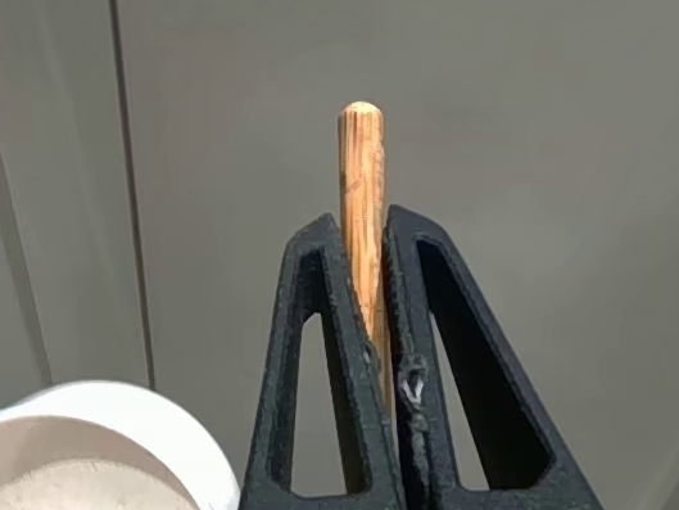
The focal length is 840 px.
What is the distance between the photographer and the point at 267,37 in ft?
1.071

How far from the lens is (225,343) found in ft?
1.415

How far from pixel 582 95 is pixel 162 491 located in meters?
0.225

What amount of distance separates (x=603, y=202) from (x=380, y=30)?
108mm

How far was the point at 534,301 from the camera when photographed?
361mm

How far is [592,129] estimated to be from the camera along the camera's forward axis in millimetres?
309

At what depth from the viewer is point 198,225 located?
0.391 m

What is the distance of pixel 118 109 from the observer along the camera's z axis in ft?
1.200

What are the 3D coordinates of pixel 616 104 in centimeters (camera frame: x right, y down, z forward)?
(9.8, -5.3, 30.2)

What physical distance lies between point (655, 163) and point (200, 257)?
208 mm

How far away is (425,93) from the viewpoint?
0.320 meters

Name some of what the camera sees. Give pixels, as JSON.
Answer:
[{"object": "pale wooden chopstick", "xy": [361, 185]}]

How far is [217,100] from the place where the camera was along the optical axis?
349mm

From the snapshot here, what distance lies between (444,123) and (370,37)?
4.4 centimetres

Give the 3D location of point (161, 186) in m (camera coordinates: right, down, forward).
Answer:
(-0.083, -0.031, 0.384)
